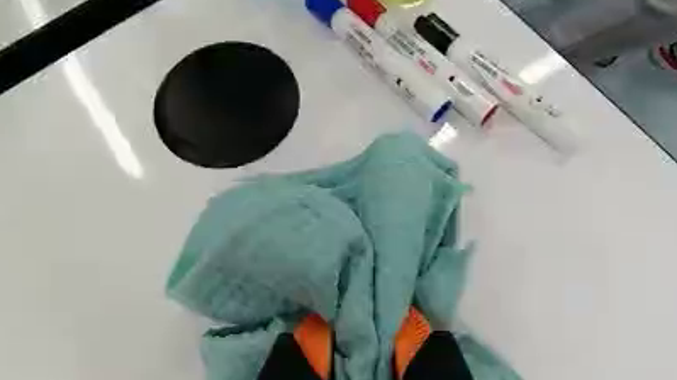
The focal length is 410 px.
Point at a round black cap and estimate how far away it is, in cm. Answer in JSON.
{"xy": [229, 99], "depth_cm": 25.1}
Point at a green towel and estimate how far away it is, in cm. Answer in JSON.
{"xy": [345, 243], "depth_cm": 13.0}
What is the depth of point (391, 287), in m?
0.13
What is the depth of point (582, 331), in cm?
21.4
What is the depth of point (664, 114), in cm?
116.8
